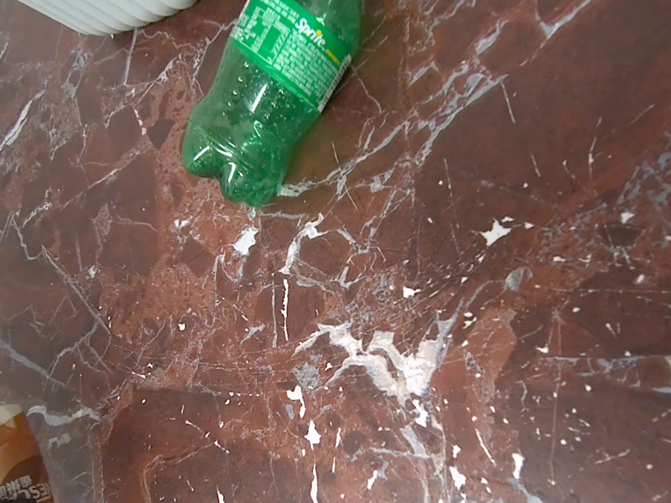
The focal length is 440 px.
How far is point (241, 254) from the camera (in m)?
0.296
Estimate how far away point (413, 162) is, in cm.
23.8
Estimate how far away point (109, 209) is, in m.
0.379
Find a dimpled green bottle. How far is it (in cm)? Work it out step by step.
Position in the image: (297, 32)
Edges: (240, 16), (345, 69)
Apparent span = sqrt((345 - 240)^2 + (69 - 16)^2) = 118 px
Real span ≈ 5.9 cm
Depth = focal length * real span / apparent span = 440 * 5.9 / 118 = 22.0 cm
